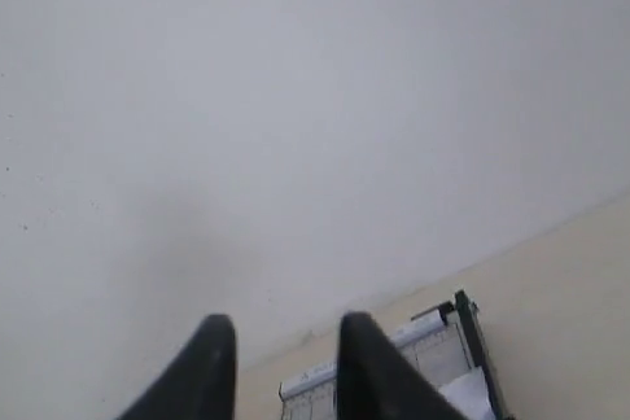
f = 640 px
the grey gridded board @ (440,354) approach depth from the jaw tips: 33.4 cm
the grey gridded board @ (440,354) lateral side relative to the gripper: right
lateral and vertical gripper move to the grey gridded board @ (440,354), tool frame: 12.5 cm right; 23.4 cm down
